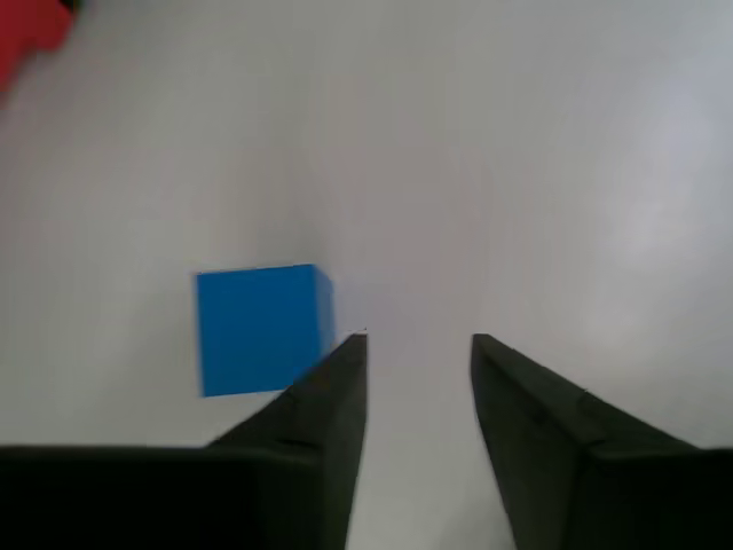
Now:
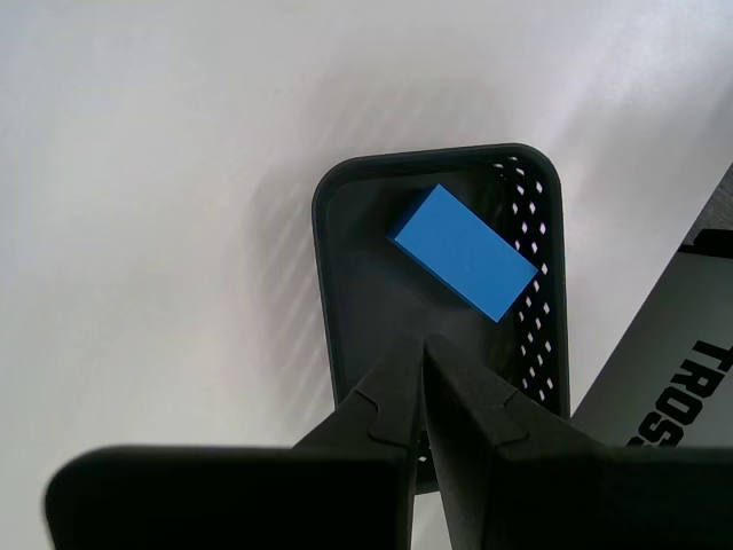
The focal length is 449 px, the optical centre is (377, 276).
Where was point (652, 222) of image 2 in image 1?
out of view
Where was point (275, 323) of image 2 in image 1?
out of view
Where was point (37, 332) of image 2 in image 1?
out of view
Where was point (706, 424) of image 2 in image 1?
out of view
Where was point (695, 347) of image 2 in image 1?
out of view
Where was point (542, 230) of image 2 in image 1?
out of view
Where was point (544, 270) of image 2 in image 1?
out of view
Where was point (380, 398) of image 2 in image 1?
on the gripper
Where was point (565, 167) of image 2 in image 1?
out of view
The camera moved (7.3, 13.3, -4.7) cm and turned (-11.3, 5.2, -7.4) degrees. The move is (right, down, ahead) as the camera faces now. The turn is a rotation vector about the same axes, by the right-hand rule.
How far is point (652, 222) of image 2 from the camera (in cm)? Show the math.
In image 1: out of view, so can't triangulate
Depth by eye ≈ 32.7 cm
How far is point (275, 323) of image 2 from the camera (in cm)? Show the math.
In image 1: out of view, so can't triangulate
Depth by eye ≈ 28.6 cm
